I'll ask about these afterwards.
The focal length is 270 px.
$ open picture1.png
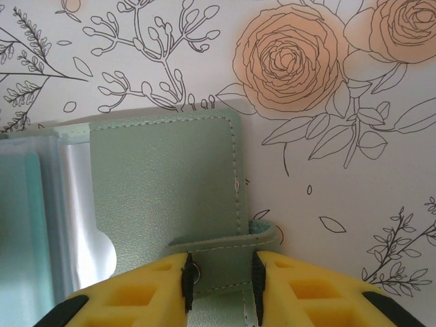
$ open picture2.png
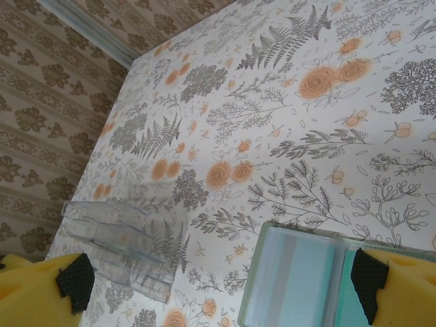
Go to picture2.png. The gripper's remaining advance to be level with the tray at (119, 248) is 28 centimeters.
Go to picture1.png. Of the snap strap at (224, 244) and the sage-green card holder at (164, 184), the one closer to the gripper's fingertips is the snap strap.
